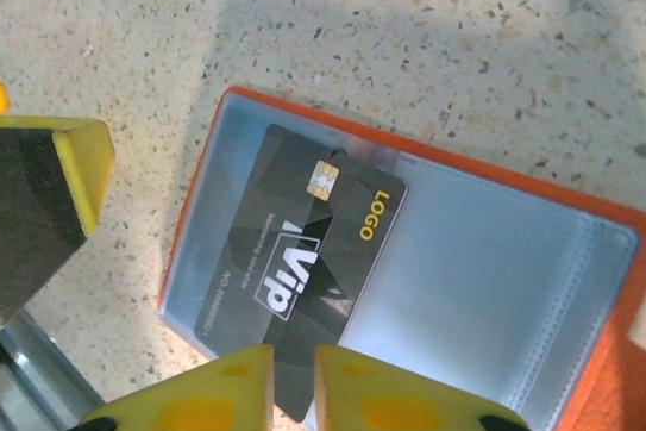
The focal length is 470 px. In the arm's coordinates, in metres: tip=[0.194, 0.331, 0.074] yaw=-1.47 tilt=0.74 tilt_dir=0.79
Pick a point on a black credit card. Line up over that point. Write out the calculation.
Black credit card: at (298, 262)
Spot straight below the gripper: (384, 324)
Offset right in the picture ≈ -0.030 m
Offset up in the picture ≈ 0.018 m
Picture right, in the arm's axes = (cos(yaw), sin(yaw)) = (cos(-1.47), sin(-1.47)) = (0.101, -0.995)
Picture up, in the arm's axes = (-sin(yaw), cos(yaw)) = (0.995, 0.101)
Move = offset right · picture right + offset up · picture up = -0.030 · (0.101, -0.995) + 0.018 · (0.995, 0.101) = (0.015, 0.032) m
New position = tip + move = (0.194, 0.331) + (0.015, 0.032) = (0.209, 0.363) m
Length of the move = √(0.015² + 0.032²) = 0.035 m
Lined up before moving (within 0.02 m)? 0.035 ≥ 0.02, so no
